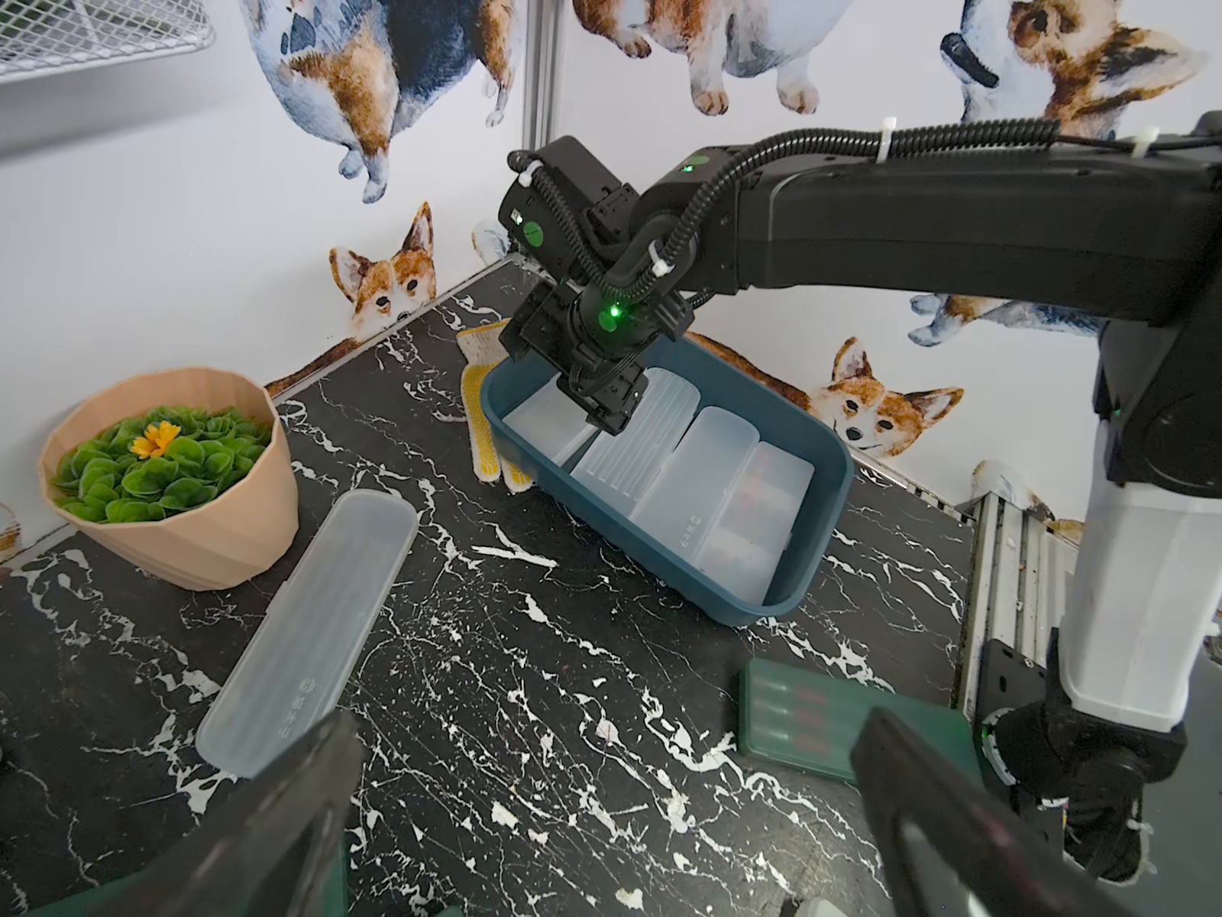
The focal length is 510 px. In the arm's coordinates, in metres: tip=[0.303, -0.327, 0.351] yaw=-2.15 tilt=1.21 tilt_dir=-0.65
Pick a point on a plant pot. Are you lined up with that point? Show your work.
Plant pot: at (213, 547)
Spot straight below the gripper: (523, 882)
Gap right in the image ≈ -0.239 m
Gap up in the image ≈ 0.168 m
Image right, in the arm's axes = (cos(yaw), sin(yaw)) = (cos(-2.15), sin(-2.15)) = (-0.547, -0.837)
Image up, in the arm's axes = (-sin(yaw), cos(yaw)) = (0.837, -0.547)
Move = gap right * image right + gap up * image up = -0.239 * (-0.547, -0.837) + 0.168 * (0.837, -0.547) = (0.271, 0.108) m
Target = tip + move = (0.303, -0.327) + (0.271, 0.108) = (0.574, -0.219) m
Distance to move = sqrt(0.271^2 + 0.108^2) = 0.292 m
Lined up (within 0.02 m)? 0.292 >= 0.02, so no
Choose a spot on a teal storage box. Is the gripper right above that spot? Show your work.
Teal storage box: at (632, 529)
Spot straight below the gripper: (523, 882)
Gap right in the image ≈ 0.066 m
Gap up in the image ≈ 0.220 m
Image right, in the arm's axes = (cos(yaw), sin(yaw)) = (cos(-2.15), sin(-2.15)) = (-0.547, -0.837)
Image up, in the arm's axes = (-sin(yaw), cos(yaw)) = (0.837, -0.547)
Move = gap right * image right + gap up * image up = 0.066 * (-0.547, -0.837) + 0.220 * (0.837, -0.547) = (0.148, -0.176) m
Target = tip + move = (0.303, -0.327) + (0.148, -0.176) = (0.451, -0.503) m
Distance to move = sqrt(0.148^2 + (-0.176)^2) = 0.230 m
Lined up (within 0.02 m)? 0.230 >= 0.02, so no
